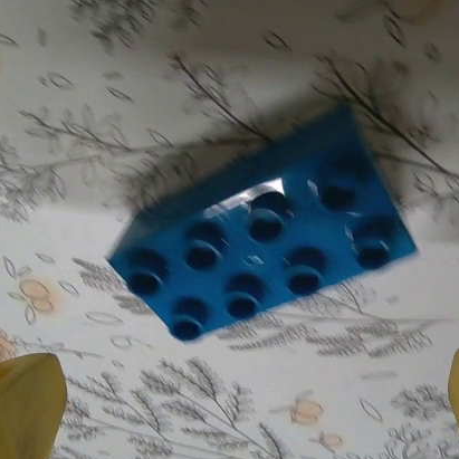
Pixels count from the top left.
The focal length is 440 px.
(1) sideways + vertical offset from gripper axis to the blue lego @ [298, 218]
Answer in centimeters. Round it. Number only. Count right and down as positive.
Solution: (1, -3)
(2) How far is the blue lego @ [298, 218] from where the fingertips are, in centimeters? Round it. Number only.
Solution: 3
